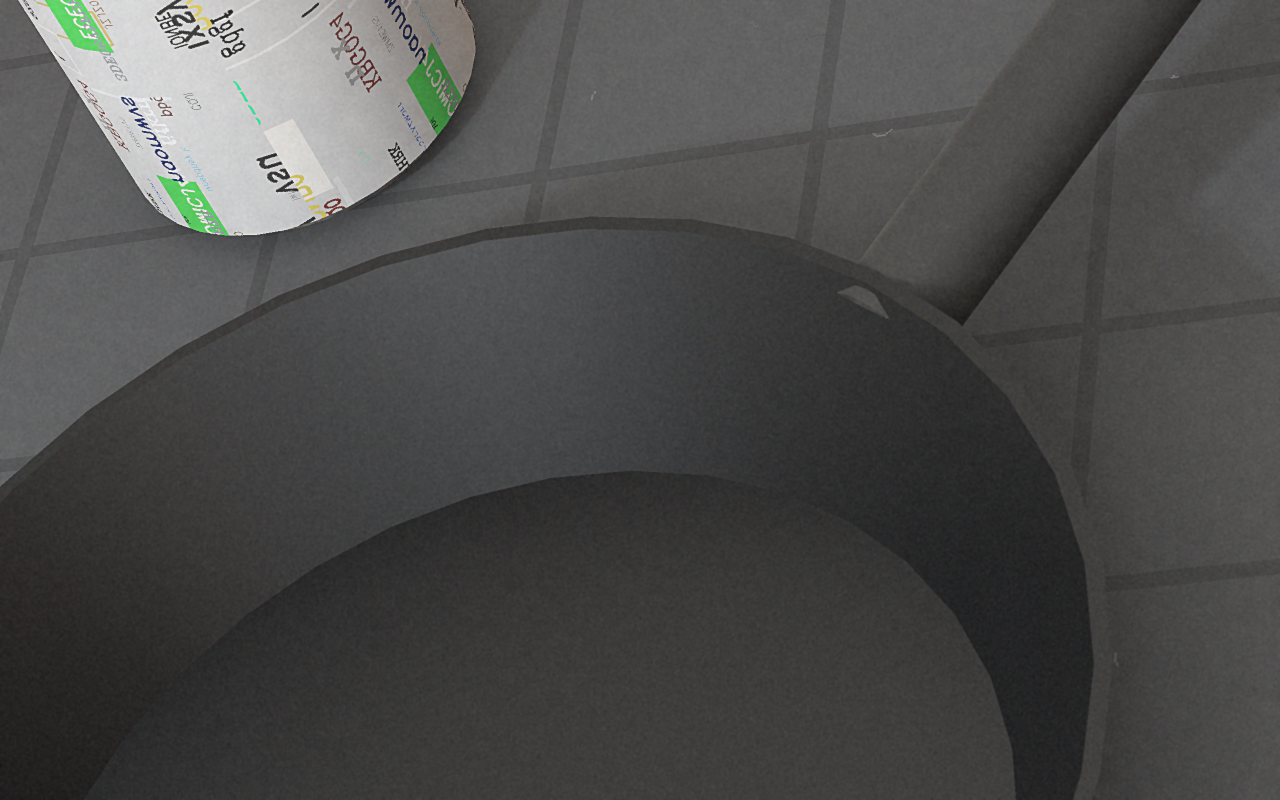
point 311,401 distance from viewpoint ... 29.7 inches
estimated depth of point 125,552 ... 29.6 inches
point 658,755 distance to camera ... 27.7 inches
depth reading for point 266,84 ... 31.3 inches
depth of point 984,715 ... 27.0 inches
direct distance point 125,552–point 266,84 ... 4.1 inches
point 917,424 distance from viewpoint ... 27.6 inches
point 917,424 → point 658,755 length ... 2.9 inches
